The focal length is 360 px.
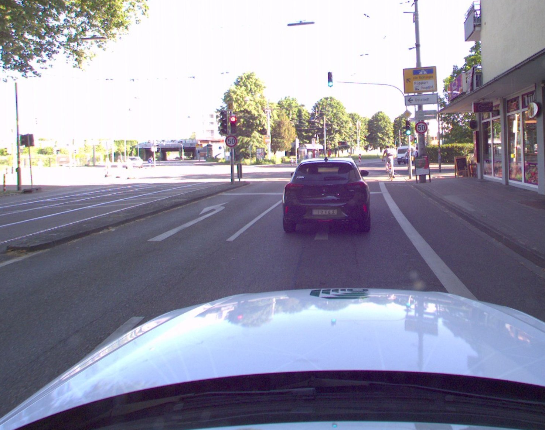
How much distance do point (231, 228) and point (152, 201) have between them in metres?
5.87

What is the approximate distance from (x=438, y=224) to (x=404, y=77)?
1086 cm

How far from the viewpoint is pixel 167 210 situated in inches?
416

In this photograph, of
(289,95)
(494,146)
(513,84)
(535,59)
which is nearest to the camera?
(535,59)

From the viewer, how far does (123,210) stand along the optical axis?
35.2 feet

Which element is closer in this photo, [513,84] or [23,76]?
[513,84]

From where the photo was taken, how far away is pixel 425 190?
1241cm

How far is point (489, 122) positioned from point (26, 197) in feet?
66.0

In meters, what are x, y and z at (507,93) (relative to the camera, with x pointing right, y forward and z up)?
(7.86, 10.42, 3.93)

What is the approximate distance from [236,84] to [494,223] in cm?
5887

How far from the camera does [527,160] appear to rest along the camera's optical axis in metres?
10.3

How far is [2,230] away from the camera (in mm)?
8883

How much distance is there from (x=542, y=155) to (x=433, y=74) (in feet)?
25.3

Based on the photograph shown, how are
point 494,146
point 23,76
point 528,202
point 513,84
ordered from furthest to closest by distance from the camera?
point 23,76, point 494,146, point 513,84, point 528,202

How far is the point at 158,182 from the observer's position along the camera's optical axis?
2293 cm

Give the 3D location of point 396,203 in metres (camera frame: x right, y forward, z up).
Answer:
(3.62, 10.07, 0.29)

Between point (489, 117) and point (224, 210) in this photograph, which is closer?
point (224, 210)

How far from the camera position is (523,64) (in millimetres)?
6465

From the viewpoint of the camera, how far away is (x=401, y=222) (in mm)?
7426

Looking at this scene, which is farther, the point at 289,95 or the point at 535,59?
the point at 289,95

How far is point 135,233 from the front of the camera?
7.74 m

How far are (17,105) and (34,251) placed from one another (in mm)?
18062

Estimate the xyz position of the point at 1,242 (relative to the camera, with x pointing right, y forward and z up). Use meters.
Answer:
(-4.78, 7.61, -0.39)
